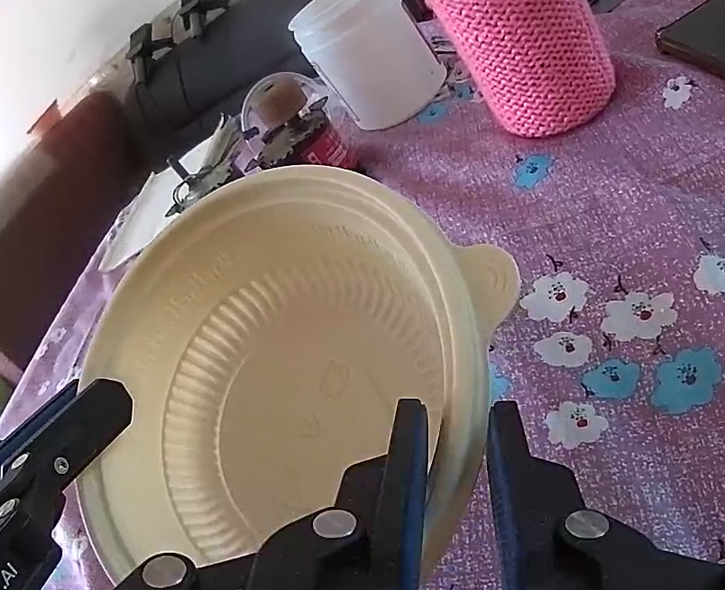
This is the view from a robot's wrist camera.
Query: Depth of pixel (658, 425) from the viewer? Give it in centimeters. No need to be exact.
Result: 15 centimeters.
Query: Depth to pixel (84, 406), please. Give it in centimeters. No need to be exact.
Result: 16 centimeters.
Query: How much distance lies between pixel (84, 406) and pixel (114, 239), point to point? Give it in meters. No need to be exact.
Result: 0.56 meters.
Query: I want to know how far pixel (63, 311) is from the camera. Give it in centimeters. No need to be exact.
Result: 63 centimeters.
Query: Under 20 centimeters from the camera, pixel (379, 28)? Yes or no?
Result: No.
